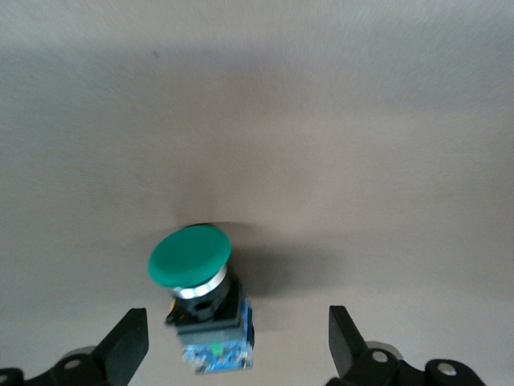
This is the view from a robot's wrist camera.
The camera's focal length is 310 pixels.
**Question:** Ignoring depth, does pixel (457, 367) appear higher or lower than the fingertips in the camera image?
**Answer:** Lower.

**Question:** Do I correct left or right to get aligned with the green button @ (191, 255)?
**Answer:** Left.

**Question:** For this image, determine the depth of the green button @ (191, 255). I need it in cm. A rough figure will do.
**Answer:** Around 14 centimeters.

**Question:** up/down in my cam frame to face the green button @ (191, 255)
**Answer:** Up.

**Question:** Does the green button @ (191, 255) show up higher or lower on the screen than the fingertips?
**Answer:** Higher.

